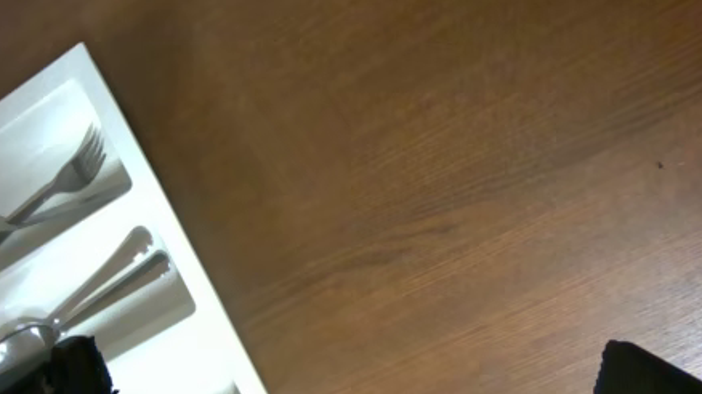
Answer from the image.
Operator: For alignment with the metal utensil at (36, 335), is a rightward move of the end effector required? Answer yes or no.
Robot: no
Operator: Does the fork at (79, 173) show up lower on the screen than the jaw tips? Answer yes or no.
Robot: no
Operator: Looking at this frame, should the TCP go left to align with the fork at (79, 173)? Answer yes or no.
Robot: yes
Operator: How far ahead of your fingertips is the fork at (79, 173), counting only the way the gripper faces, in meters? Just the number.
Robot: 0.322
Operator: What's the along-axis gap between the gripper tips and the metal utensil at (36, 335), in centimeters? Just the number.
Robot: 26.9
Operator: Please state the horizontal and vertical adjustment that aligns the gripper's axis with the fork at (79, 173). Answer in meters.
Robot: 0.226 to the left, then 0.109 down
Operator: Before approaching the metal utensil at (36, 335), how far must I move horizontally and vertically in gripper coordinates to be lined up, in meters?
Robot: 0.266 to the left, then 0.236 down
